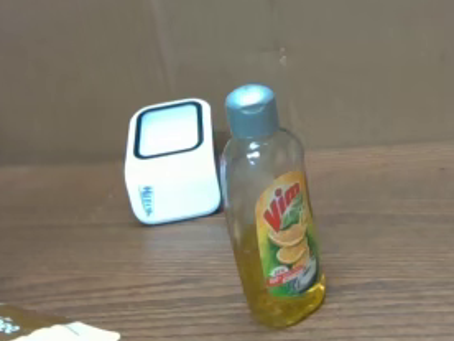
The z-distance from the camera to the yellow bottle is 33 cm.
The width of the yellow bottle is 6 cm.
